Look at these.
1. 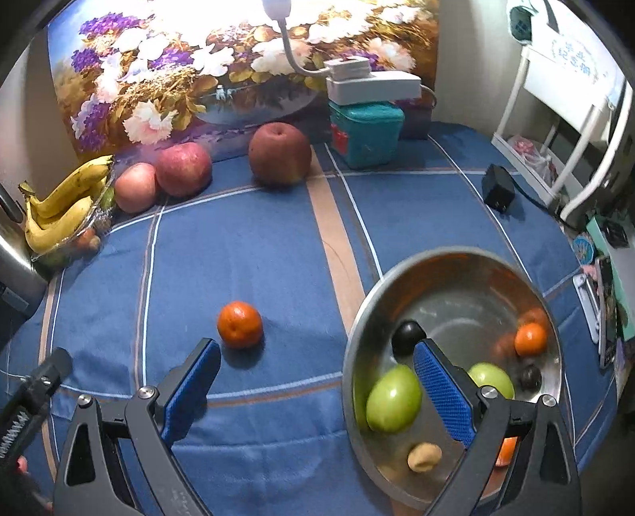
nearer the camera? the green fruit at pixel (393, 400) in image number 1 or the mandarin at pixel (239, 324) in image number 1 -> the green fruit
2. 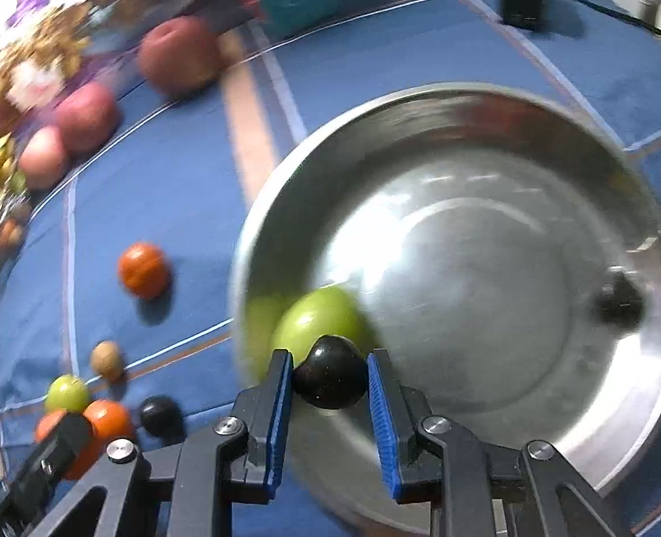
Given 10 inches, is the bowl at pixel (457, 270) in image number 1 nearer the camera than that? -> yes
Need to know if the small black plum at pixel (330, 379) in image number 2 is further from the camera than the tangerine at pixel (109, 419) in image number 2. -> no
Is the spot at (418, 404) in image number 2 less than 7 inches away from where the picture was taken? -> yes
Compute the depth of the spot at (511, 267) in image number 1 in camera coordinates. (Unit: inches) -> 7.6 inches
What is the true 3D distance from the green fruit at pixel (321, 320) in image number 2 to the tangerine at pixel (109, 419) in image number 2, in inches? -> 6.1 inches
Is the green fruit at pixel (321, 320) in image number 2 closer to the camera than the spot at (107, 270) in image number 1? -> yes
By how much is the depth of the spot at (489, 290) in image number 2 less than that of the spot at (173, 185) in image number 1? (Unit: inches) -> 3.7 inches
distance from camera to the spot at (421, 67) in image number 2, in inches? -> 8.8 inches
